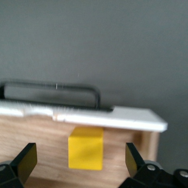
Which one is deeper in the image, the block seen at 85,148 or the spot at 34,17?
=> the spot at 34,17
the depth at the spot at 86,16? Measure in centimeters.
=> 34.8 cm
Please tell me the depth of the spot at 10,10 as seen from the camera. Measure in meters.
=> 0.357 m
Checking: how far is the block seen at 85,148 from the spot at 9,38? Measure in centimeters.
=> 33.2 cm
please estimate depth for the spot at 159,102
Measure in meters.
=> 0.365 m
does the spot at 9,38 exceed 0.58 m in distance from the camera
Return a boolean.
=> false
